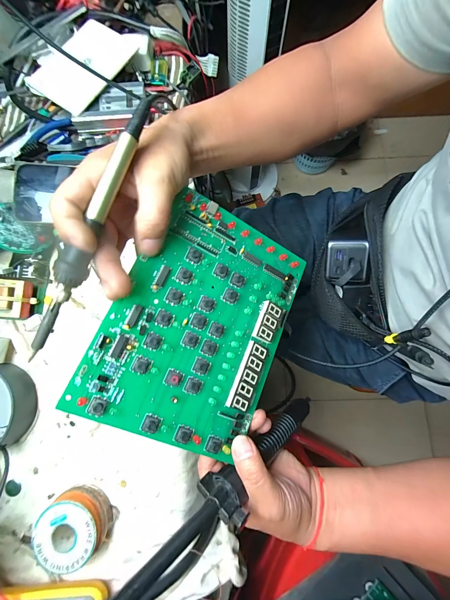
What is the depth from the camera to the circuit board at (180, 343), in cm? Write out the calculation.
Opposite edges: (253, 228), (139, 434)
Physical size across the line of sight: about 21.9 cm
Apparent size = sqrt((253 - 139)^2 + (434 - 228)^2) = 235 px
Focal length: about 260 px
Distance = focal length * physical size / apparent size = 260 * 21.9 / 235 = 24.2 cm
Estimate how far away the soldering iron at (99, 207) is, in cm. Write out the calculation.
Opposite edges: (167, 96), (28, 360)
Physical size across the line of sight: about 21.5 cm
Apparent size = sqrt((167 - 28)^2 + (360 - 96)^2) = 298 px
Distance = focal length * physical size / apparent size = 260 * 21.5 / 298 = 18.8 cm
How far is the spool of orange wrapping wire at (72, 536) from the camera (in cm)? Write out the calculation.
Opposite edges: (103, 492), (41, 566)
Physical size across the line of sight: about 10.6 cm
Apparent size = sqrt((103 - 41)^2 + (566 - 492)^2) = 97 px
Distance = focal length * physical size / apparent size = 260 * 10.6 / 97 = 28.4 cm
